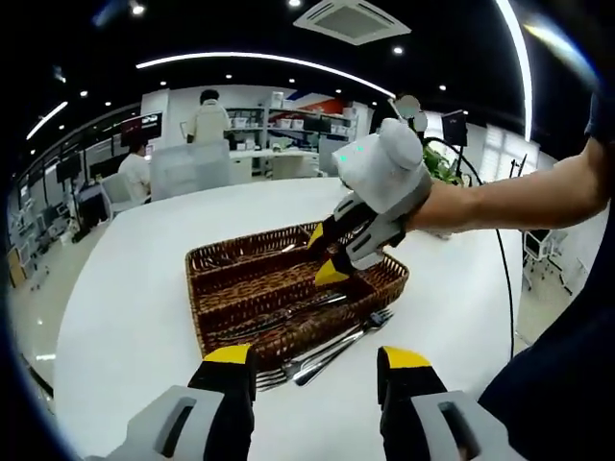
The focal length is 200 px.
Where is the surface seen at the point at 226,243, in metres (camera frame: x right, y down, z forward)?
(-0.184, -0.010, 0.374)

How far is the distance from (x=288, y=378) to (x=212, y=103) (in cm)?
234.4

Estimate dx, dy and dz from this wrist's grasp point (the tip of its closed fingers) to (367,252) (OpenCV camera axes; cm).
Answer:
(5.3, -4.7, 8.3)

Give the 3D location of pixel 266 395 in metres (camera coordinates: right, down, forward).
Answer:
(-0.060, 0.169, 0.184)

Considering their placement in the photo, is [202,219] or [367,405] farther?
[202,219]

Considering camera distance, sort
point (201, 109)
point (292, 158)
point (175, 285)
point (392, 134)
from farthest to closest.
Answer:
point (292, 158), point (201, 109), point (175, 285), point (392, 134)

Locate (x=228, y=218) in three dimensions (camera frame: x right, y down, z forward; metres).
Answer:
(-0.282, -0.094, 0.582)

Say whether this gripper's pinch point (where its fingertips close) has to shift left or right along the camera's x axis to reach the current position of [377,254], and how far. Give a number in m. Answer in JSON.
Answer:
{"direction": "right", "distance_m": 0.064}

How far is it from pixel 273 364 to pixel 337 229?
7.31 inches

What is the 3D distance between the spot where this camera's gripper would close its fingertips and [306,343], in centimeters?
12.9

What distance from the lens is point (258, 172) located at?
4000 mm

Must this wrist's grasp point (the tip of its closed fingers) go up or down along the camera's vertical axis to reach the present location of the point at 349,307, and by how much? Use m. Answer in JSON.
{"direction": "down", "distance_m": 0.027}

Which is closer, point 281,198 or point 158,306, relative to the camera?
point 158,306

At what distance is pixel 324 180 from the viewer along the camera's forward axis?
1.166 metres

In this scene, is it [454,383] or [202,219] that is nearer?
[454,383]

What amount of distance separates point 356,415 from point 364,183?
24.1 centimetres

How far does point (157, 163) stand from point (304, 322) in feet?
3.363

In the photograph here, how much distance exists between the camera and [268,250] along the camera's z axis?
0.434 m

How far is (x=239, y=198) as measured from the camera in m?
0.760

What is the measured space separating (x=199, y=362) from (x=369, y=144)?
310 millimetres

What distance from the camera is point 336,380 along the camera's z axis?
21.1 cm

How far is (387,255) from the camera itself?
383 millimetres

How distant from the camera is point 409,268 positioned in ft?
1.438

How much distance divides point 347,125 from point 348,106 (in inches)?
23.96

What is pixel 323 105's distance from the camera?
4.235 meters

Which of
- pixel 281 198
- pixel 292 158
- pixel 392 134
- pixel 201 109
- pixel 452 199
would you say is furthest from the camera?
pixel 292 158

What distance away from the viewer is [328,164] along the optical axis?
1.902 m
